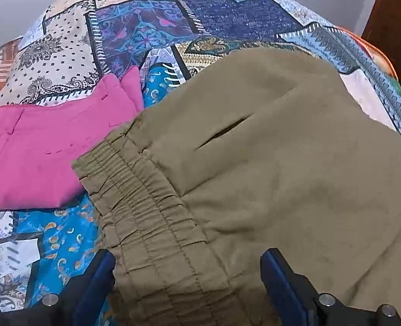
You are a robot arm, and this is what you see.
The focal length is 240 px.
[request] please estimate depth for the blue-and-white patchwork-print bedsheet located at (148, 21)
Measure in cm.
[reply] 38.5 centimeters
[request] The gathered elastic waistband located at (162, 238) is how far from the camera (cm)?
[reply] 11.1 centimeters
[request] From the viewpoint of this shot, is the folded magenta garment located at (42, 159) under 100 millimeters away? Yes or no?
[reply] No
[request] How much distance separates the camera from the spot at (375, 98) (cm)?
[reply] 29.7 centimeters
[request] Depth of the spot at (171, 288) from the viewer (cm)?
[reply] 9.5 centimeters
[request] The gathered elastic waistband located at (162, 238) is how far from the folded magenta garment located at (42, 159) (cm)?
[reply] 20.0 centimeters
